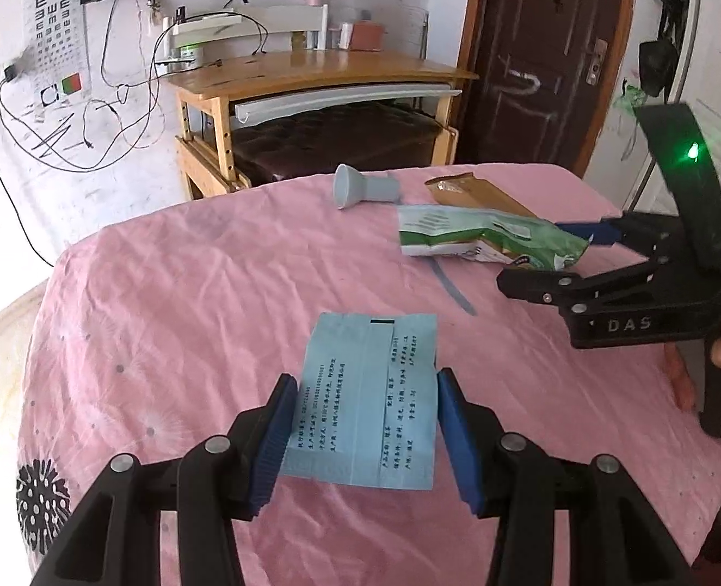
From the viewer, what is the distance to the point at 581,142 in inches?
51.01

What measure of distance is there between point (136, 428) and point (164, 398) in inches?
0.78

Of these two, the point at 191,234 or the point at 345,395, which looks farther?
the point at 191,234

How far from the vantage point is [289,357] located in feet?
0.503

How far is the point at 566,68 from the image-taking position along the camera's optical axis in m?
1.152

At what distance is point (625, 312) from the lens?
11.4 cm

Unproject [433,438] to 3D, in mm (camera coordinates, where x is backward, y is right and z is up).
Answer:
(-101, 24, -48)

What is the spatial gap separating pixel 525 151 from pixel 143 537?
2011 millimetres

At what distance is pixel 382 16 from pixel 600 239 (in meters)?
1.830

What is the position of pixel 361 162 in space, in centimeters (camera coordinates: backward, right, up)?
(-106.6, 0.3, 43.7)

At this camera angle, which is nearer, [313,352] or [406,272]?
[313,352]

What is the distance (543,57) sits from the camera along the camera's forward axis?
47.59 inches

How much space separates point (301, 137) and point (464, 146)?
1280 millimetres

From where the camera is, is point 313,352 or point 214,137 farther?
point 214,137

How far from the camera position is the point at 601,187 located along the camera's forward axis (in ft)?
4.215

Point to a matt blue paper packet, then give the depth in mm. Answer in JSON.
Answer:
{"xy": [368, 400], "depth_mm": 110}

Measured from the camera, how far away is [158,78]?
2.804 feet

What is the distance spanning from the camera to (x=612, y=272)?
0.414ft
